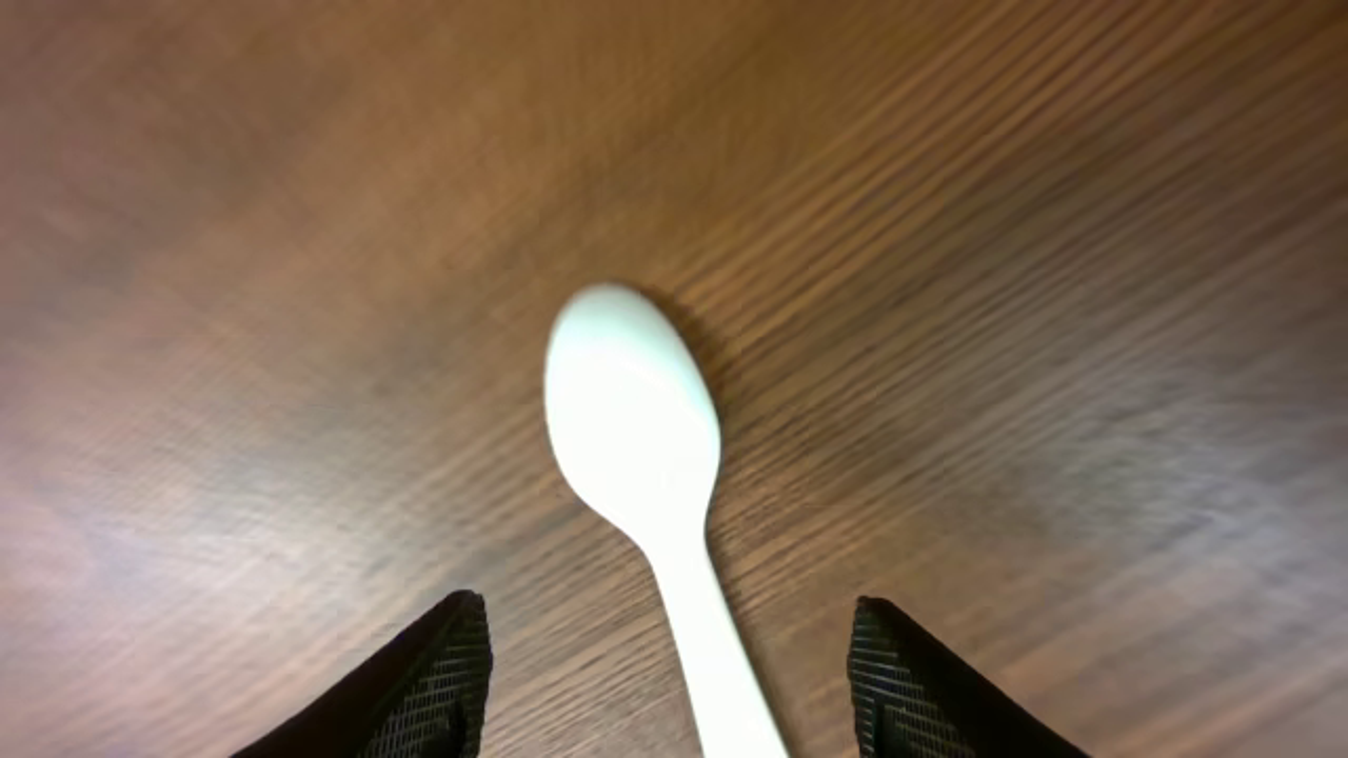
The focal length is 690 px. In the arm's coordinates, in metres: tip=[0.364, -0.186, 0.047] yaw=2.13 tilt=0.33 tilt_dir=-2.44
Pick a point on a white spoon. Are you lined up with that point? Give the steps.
White spoon: at (641, 455)
Where the gripper would land: (680, 516)
Offset right in the image ≈ -0.008 m
Offset up in the image ≈ 0.014 m
Image right, in the arm's axes = (cos(yaw), sin(yaw)) = (cos(2.13), sin(2.13)) = (-0.531, 0.848)
Image up, in the arm's axes = (-sin(yaw), cos(yaw)) = (-0.848, -0.531)
Move = offset right · image right + offset up · image up = -0.008 · (-0.531, 0.848) + 0.014 · (-0.848, -0.531) = (-0.008, -0.014) m
Target = tip + move = (0.364, -0.186) + (-0.008, -0.014) = (0.356, -0.200) m
Length of the move = √((-0.008)² + (-0.014)²) = 0.016 m
Lined up (within 0.02 m)? 0.016 < 0.02, so yes
